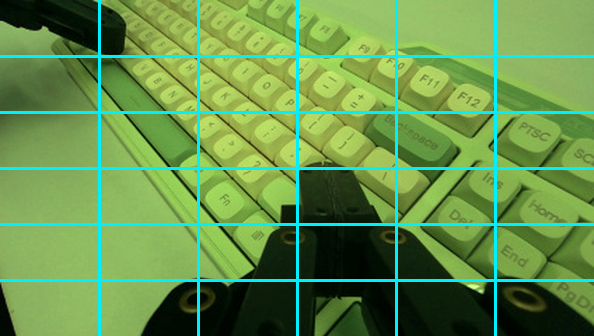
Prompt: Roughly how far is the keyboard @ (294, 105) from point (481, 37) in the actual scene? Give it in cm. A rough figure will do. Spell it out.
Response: fourteen centimetres

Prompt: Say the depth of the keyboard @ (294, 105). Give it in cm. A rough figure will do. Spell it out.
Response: fifteen centimetres

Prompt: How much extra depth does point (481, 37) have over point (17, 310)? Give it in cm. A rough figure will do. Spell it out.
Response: four centimetres

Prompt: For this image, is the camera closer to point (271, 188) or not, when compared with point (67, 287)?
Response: yes

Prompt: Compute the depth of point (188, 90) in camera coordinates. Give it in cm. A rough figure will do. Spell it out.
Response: eighteen centimetres

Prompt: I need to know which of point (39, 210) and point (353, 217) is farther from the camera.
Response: point (39, 210)

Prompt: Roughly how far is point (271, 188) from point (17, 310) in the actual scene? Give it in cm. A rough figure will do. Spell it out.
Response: fifteen centimetres

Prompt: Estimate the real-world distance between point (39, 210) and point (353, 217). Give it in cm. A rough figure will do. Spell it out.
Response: twenty-one centimetres

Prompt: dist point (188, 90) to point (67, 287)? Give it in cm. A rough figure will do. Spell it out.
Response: twelve centimetres

